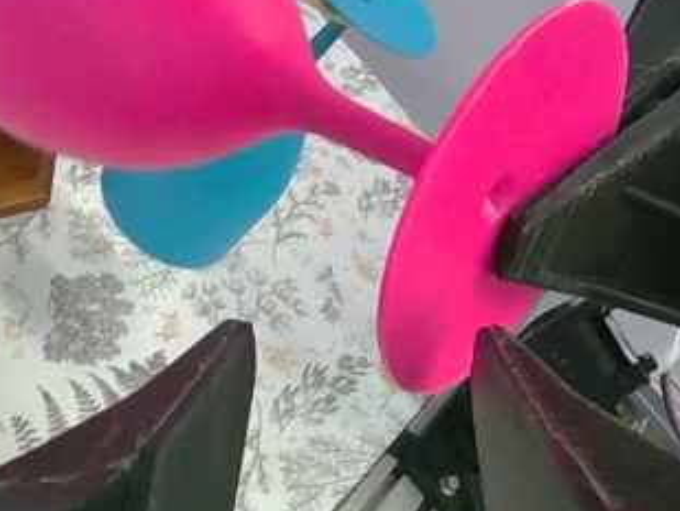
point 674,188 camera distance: 184 mm
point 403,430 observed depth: 614 mm
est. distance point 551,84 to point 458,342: 49 mm
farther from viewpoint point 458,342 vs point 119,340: point 119,340
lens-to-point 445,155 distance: 124 mm
